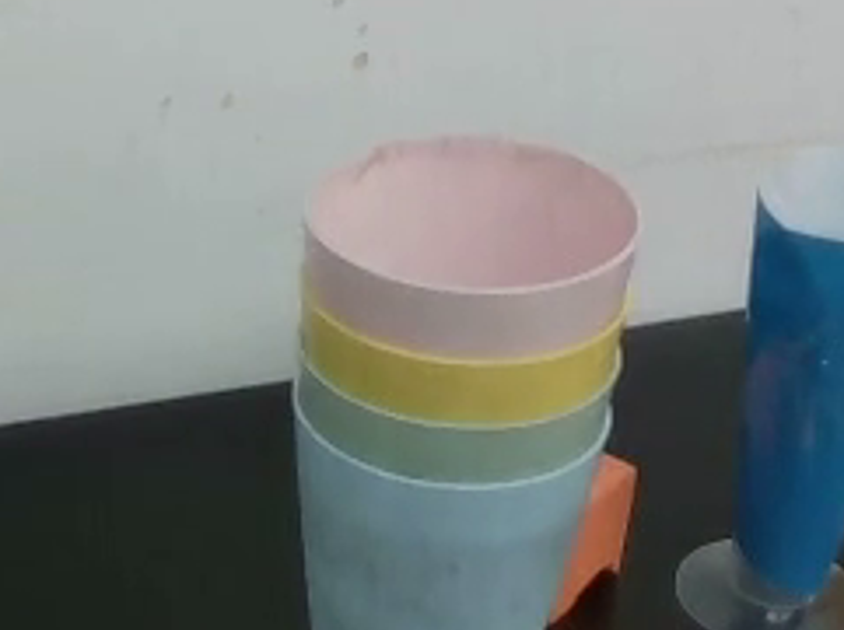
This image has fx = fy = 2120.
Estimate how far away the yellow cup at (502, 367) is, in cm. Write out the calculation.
Physical size ≈ 7.1 cm
Endpoints: (308, 355), (612, 375)
Size in pixels = √((612 - 308)² + (375 - 355)²) = 305 px
Distance = focal length × physical size / size in pixels = 2120 × 7.1 / 305 = 49.4 cm
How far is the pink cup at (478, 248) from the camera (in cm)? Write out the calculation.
Physical size ≈ 8.0 cm
Endpoints: (306, 248), (632, 248)
Size in pixels = 632 - 306 = 326 px
Distance = focal length × physical size / size in pixels = 2120 × 8.0 / 326 = 52.0 cm
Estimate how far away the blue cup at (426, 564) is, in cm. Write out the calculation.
Physical size ≈ 6.5 cm
Endpoints: (308, 558), (563, 573)
Size in pixels = √((563 - 308)² + (573 - 558)²) = 255 px
Distance = focal length × physical size / size in pixels = 2120 × 6.5 / 255 = 54.0 cm
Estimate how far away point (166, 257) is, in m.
0.678
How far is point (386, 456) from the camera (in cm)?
50.7
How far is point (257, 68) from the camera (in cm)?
64.6
